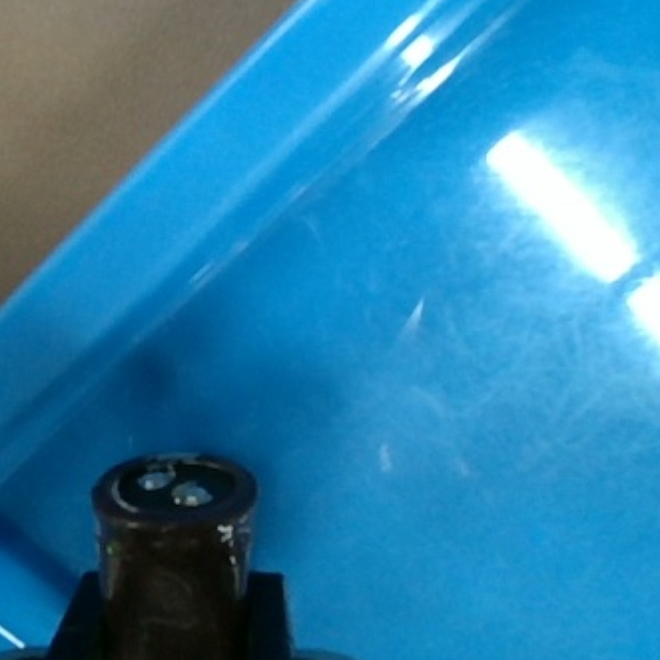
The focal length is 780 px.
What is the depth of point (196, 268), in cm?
13.0
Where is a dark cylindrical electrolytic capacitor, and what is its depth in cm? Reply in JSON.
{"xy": [172, 643], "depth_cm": 13.2}
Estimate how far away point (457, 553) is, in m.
0.16
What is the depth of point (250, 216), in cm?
13.1
